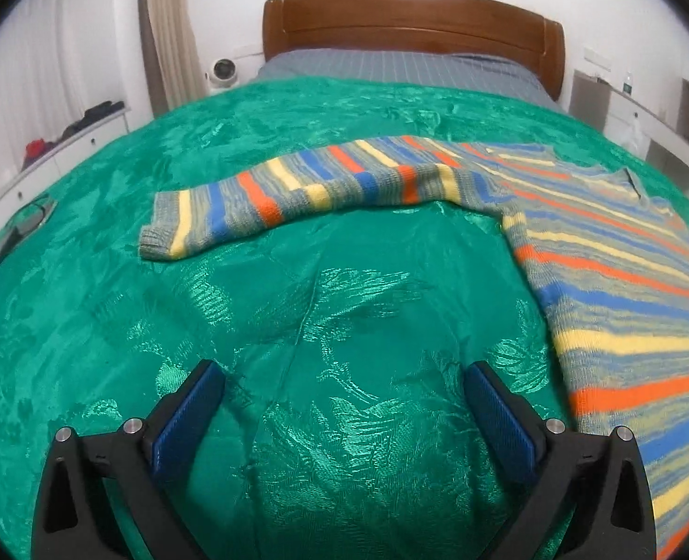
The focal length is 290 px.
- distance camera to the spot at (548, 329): 10.8 centimetres
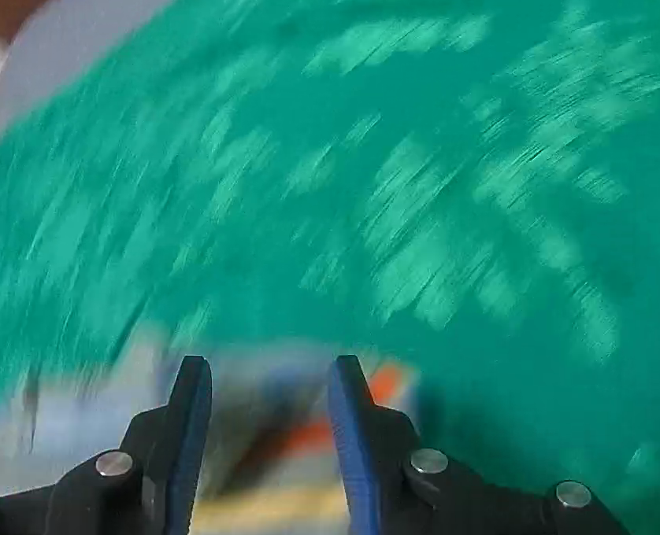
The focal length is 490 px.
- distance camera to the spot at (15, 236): 53.6 centimetres
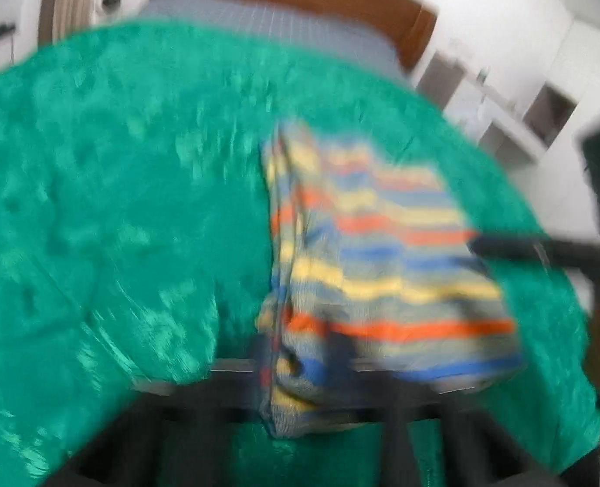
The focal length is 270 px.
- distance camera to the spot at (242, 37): 59.9 centimetres
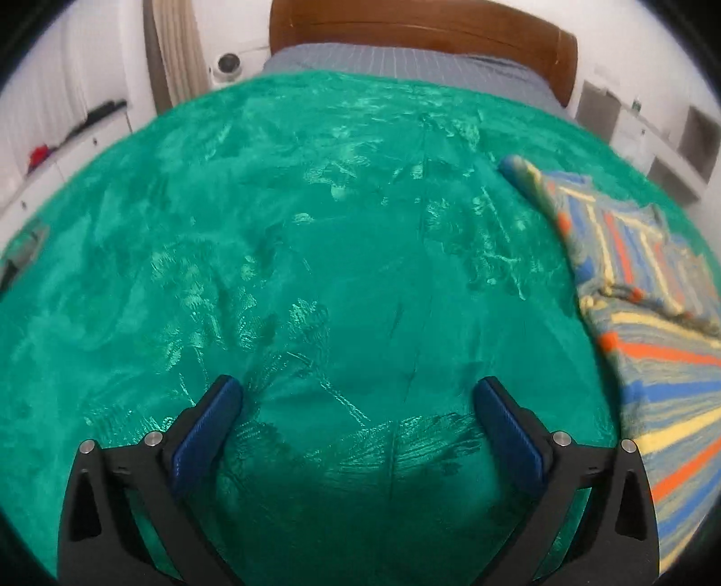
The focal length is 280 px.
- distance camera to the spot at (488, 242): 14.2 centimetres
